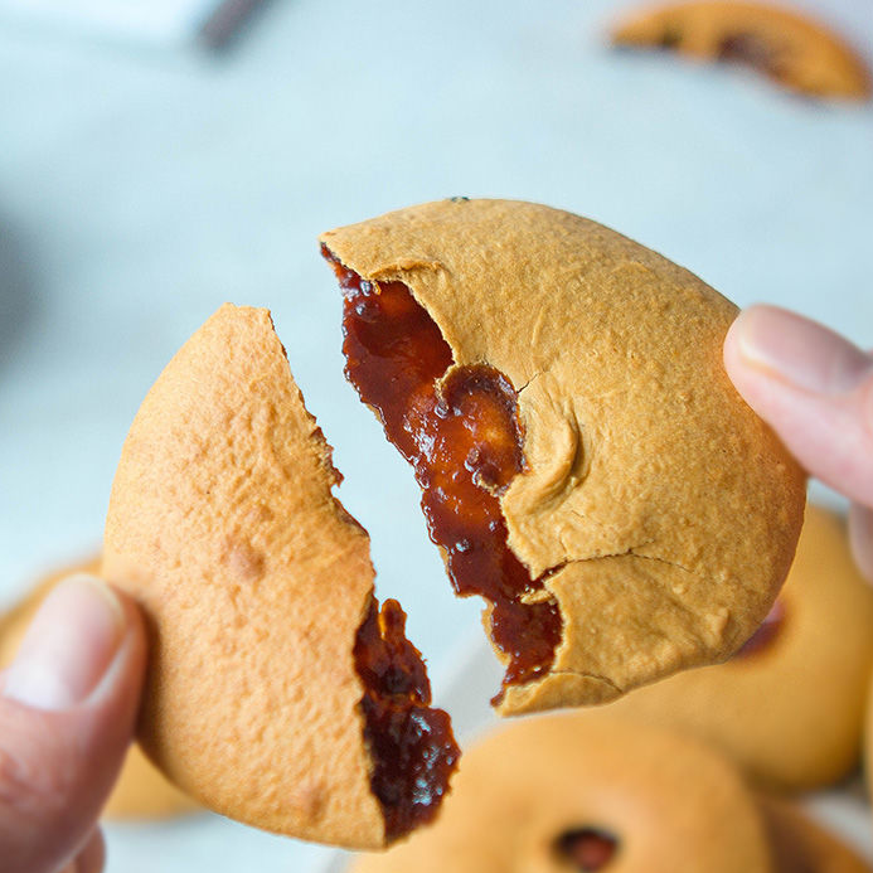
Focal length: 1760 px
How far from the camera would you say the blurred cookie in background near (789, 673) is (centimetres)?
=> 35.7 cm
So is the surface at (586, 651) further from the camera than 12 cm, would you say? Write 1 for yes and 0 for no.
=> 1
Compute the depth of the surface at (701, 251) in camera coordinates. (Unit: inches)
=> 18.0 in
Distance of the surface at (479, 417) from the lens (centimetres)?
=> 21.0 cm
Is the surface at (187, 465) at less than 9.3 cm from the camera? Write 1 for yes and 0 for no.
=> 0
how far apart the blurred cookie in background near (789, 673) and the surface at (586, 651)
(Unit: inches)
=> 6.5 in
